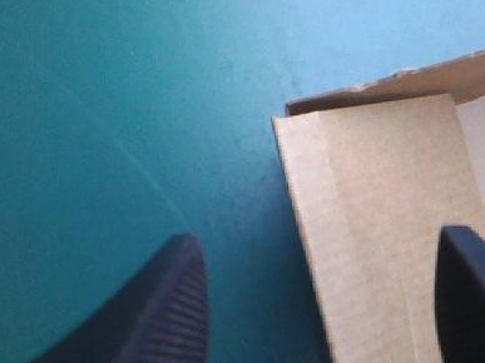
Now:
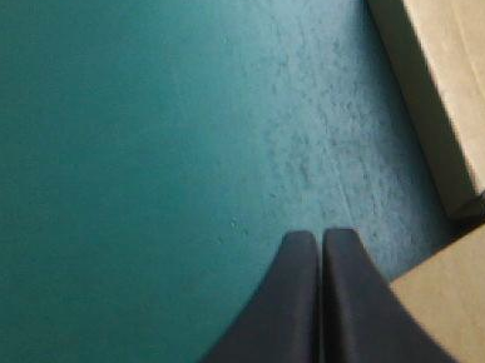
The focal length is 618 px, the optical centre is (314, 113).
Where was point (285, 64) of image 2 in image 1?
hidden
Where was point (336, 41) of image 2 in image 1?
[277, 233]
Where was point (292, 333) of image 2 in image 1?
on the gripper
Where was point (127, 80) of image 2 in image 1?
out of view
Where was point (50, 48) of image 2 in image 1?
out of view
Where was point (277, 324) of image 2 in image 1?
on the gripper
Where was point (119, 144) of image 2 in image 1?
out of view
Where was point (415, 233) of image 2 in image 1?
out of view
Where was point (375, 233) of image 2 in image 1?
out of view
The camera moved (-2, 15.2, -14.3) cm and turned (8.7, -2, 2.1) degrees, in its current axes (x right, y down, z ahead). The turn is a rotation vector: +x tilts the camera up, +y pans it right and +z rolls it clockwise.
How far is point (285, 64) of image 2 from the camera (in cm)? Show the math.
Same point in image 1: hidden, so can't triangulate
Estimated depth: about 42.3 cm
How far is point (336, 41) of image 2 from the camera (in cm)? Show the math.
Same point in image 1: (277, 233)
Lens distortion: small
Without the rotation = (277, 233) rotated by (-8.7, 2, -2.1) degrees = (304, 335)
Disparity in y = 335 - 41 = 294 px
Pixels from centre = 335 - 113 = 222 px
Depth = (focal length * move down - pixels from centre * move ahead) / disparity = (618 * 15.2 - 222 * (-14.3)) / 294 = (9393.6 - (-3174.6)) / 294 = 12568.2 / 294 = 42.7 cm
